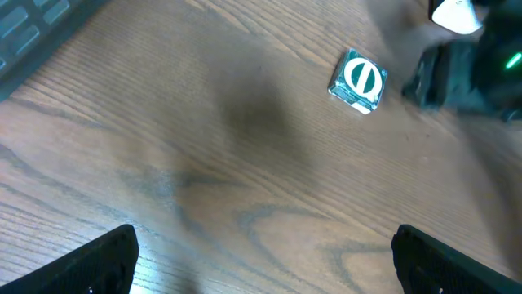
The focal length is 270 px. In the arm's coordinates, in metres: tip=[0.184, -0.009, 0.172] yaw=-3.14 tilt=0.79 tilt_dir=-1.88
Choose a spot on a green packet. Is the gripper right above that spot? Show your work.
Green packet: at (360, 77)
Spot straight below the gripper: (207, 230)
Error right in the picture ≈ 0.173 m
Error up in the picture ≈ 0.187 m
Picture right, in the arm's axes = (cos(yaw), sin(yaw)) = (cos(-3.14), sin(-3.14)) = (-1.000, -0.002)
Picture up, in the arm's axes = (-sin(yaw), cos(yaw)) = (0.002, -1.000)
Move = error right × picture right + error up × picture up = 0.173 × (-1.000, -0.002) + 0.187 × (0.002, -1.000) = (-0.173, -0.187) m
New position = tip + move = (0.184, -0.009) + (-0.173, -0.187) = (0.011, -0.196) m
Length of the move = √((-0.173)² + (-0.187)²) = 0.255 m
Lined up (within 0.02 m)? 0.255 ≥ 0.02, so no
